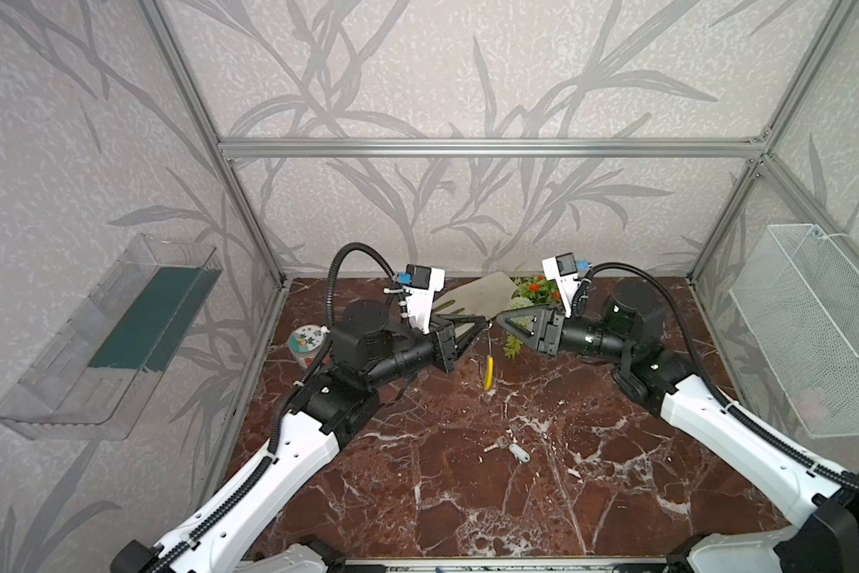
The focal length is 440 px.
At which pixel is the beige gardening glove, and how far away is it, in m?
(485, 295), 1.195 m
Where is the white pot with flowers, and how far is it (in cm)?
(532, 291), 99.6 cm
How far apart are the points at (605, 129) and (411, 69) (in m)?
0.434
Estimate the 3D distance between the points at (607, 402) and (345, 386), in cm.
65.0
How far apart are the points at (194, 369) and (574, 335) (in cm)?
78.7
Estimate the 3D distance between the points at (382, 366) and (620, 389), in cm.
32.2
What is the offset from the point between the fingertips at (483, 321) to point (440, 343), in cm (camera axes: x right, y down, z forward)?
-6.0, 2.8, -8.7
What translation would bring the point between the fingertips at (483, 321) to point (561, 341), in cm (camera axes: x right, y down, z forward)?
11.2, 2.9, -2.8
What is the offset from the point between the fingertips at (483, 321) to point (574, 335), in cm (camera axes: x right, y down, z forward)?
12.9, 2.1, -3.6
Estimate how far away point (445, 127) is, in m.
0.959
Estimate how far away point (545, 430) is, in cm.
94.6
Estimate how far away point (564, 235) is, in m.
1.193
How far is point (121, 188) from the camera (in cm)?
72.8
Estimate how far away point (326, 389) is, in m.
0.529
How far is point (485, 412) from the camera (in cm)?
97.2
